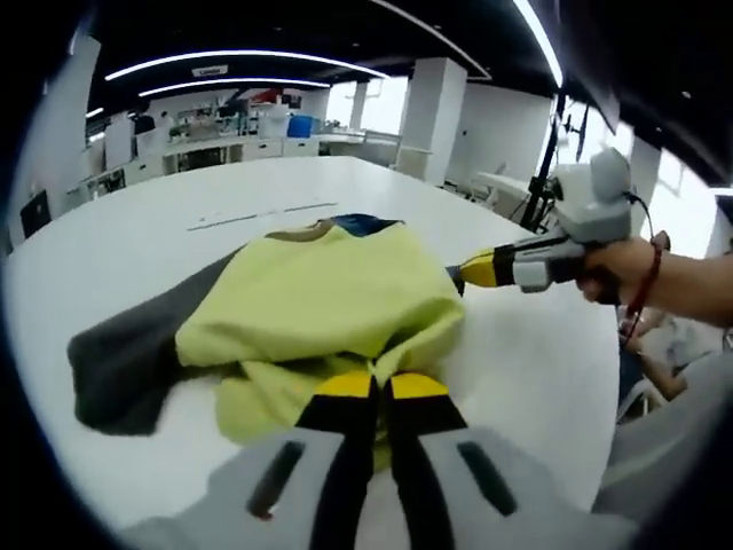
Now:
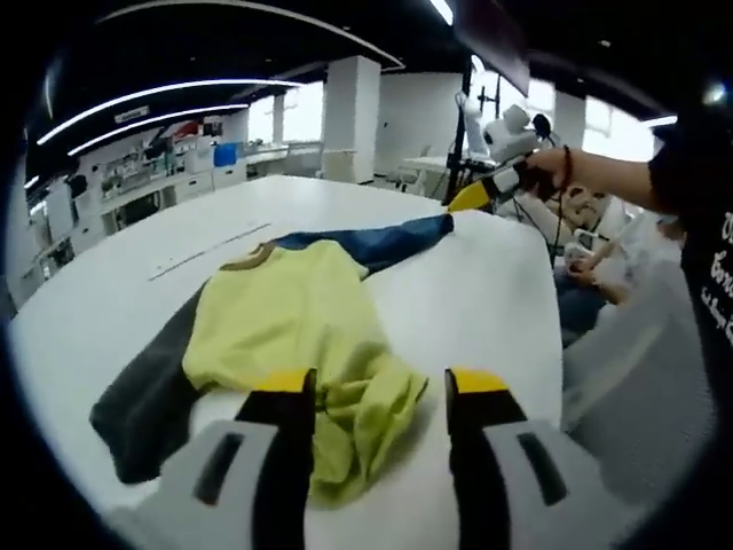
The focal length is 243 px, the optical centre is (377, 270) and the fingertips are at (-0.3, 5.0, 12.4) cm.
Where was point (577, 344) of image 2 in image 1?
[629, 424]
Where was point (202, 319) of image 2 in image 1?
[223, 285]
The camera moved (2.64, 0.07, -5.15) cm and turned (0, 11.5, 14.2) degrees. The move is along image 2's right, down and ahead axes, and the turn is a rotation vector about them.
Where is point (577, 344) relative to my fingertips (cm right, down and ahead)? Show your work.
Match in image 1: (629, 424)
Lens distortion: too large to triangulate
Depth by eye ~ 20.9 cm
Right of the camera ~ 24.4 cm
Down from the camera ~ 8.9 cm
From the fingertips = (right, down, depth) - fingertips = (24.4, 8.9, 20.9) - (-0.3, 5.0, 12.4) = (24.7, 3.9, 8.5) cm
Is that point where the fingertips would close? no
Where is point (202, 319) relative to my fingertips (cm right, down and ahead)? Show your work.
Match in image 1: (223, 285)
Lens distortion: too large to triangulate
Depth by eye ~ 22.3 cm
Right of the camera ~ -20.4 cm
Down from the camera ~ 5.6 cm
From the fingertips = (right, down, depth) - fingertips = (-20.4, 5.6, 22.3) - (-0.3, 5.0, 12.4) = (-20.1, 0.6, 9.9) cm
Is that point where the fingertips would close? no
